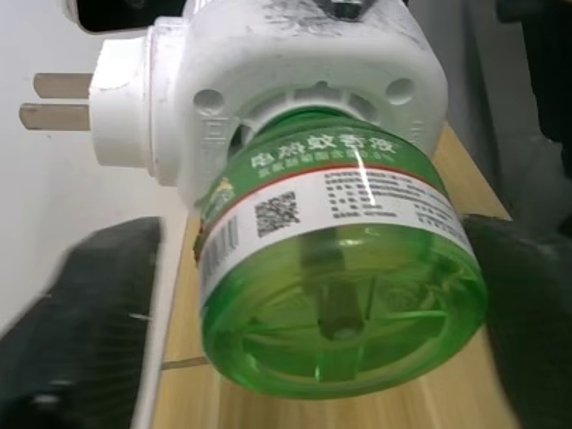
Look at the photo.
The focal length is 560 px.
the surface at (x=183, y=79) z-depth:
99 millimeters.
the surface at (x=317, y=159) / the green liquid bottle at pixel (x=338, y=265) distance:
16 millimeters.
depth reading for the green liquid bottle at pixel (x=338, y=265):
72 millimeters.
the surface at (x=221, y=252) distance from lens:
79 millimeters.
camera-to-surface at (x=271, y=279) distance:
73 millimeters.
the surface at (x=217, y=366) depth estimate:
85 millimeters.
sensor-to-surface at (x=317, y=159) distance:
79 millimeters.
